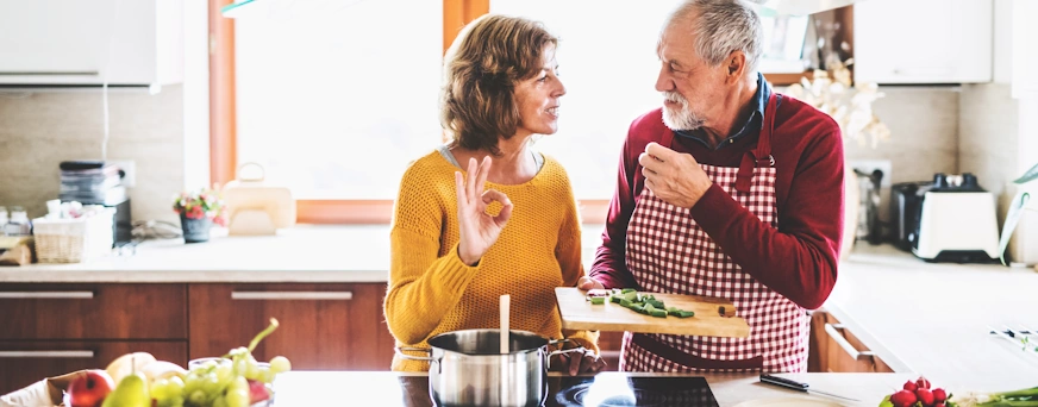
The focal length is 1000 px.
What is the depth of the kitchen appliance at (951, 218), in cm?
295.9
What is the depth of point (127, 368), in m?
1.29
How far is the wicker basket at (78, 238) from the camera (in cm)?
285.0
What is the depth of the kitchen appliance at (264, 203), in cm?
336.7
